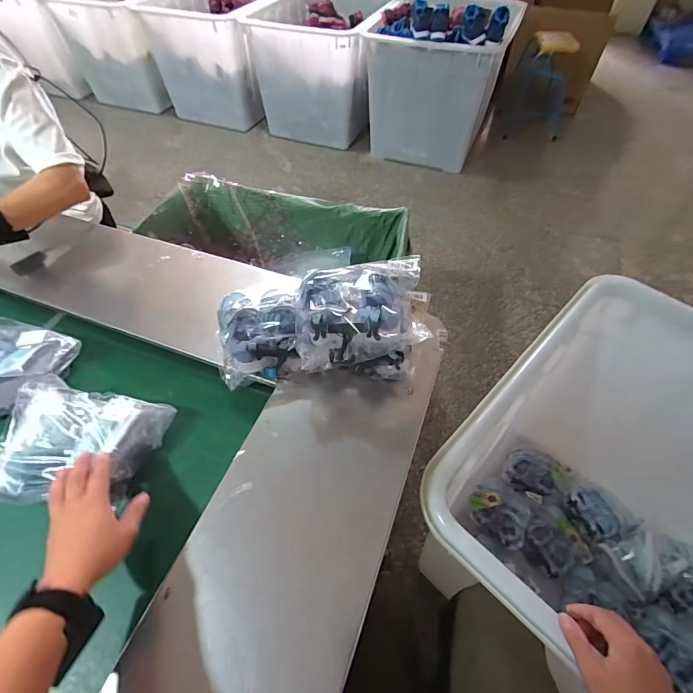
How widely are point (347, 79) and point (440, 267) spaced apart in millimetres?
1253

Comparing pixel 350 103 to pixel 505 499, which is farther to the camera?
pixel 350 103

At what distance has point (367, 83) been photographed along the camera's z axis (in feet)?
7.141

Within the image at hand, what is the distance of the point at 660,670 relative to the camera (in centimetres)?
45.5

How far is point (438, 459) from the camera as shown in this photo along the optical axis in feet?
2.023

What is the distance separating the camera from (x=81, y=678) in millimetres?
447

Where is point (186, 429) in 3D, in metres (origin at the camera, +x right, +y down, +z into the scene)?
(-0.257, 0.132, 0.623)

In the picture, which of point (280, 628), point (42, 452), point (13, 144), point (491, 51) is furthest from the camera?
point (491, 51)

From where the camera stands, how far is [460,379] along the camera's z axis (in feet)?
5.065

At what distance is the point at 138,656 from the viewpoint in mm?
453

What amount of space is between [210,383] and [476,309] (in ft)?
4.371

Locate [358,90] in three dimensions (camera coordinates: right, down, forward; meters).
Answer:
(0.069, -1.461, 2.223)

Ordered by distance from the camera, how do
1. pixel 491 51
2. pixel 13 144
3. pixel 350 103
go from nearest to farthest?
1. pixel 13 144
2. pixel 491 51
3. pixel 350 103

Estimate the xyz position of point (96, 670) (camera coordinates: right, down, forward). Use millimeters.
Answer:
(-291, 376, 452)

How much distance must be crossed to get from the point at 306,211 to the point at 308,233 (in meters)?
0.084

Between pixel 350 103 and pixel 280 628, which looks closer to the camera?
pixel 280 628

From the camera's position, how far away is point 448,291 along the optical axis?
176.5 centimetres

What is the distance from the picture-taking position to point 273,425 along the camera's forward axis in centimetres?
60.0

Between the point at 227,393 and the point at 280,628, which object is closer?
the point at 280,628

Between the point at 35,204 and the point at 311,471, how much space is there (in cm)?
81.1

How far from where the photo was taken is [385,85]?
213.0 centimetres

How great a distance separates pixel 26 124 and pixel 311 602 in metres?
1.034

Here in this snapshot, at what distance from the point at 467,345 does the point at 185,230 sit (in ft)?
3.752
